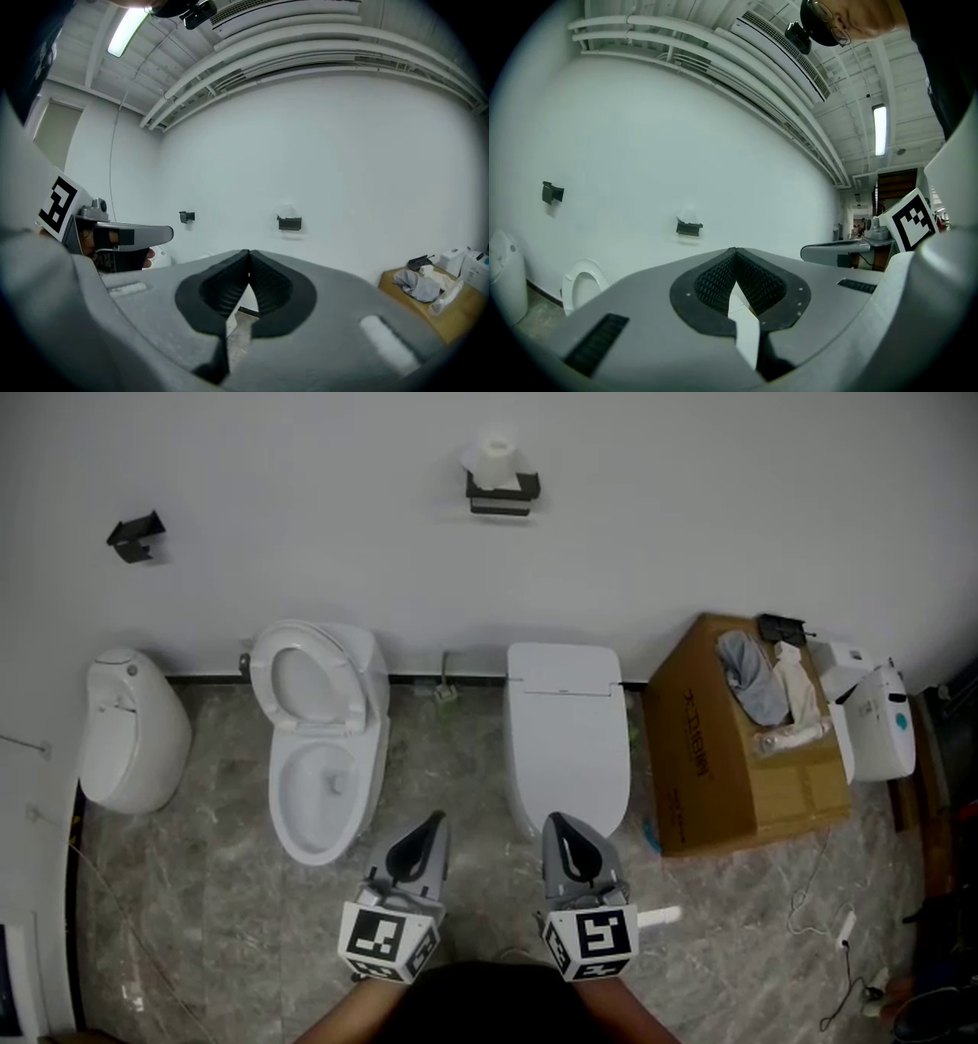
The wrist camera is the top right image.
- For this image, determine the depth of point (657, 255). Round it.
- 0.70 meters
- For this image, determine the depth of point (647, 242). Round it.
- 0.68 meters
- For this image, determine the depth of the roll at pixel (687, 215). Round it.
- 0.84 meters
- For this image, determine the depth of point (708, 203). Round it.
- 0.94 meters
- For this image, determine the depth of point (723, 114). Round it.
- 1.09 meters
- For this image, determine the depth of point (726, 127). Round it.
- 1.11 meters
